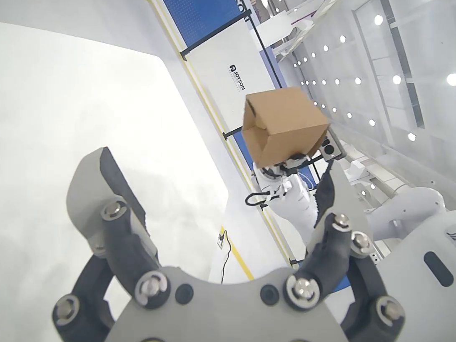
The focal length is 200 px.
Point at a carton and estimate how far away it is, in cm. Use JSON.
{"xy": [282, 126], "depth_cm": 23.9}
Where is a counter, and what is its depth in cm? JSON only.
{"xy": [58, 97], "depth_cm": 28.8}
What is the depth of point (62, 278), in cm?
21.1
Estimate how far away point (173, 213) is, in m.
0.452
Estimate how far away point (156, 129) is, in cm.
51.6
